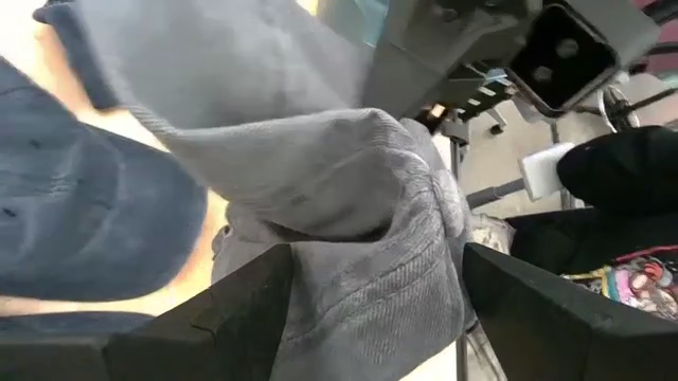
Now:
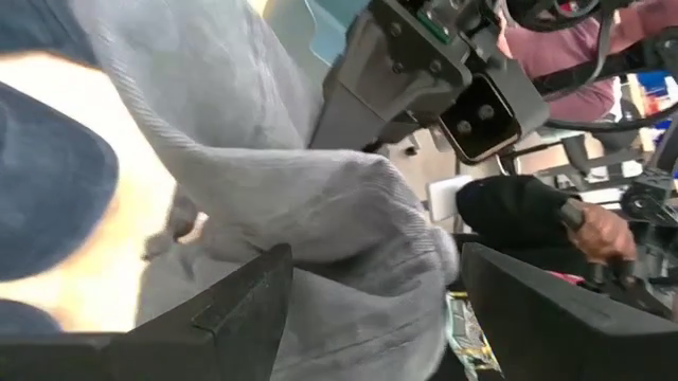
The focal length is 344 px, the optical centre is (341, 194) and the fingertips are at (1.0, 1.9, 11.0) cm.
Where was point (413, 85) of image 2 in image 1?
[469, 28]
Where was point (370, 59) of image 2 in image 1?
[416, 10]
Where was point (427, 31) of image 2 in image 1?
out of view
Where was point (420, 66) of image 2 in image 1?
[474, 5]
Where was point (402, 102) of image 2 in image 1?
[458, 49]
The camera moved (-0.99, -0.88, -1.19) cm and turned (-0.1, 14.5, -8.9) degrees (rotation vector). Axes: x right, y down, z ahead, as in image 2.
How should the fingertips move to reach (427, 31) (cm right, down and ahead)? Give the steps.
Match in image 1: out of view, so can't triangulate
Depth by eye ≈ 15.1 cm
Right of the camera = (x - centre x) × depth / focal length = (427 - 341) × 15.1 / 344 = 3.8 cm
Down from the camera = (y - centre y) × depth / focal length = (31 - 194) × 15.1 / 344 = -7.2 cm
Offset = (right, down, depth) - fingertips = (3.8, -7.2, 15.1) - (1.0, 1.9, 11.0) = (2.8, -9.1, 4.1) cm
If I closed now, would that point be between the fingertips? no
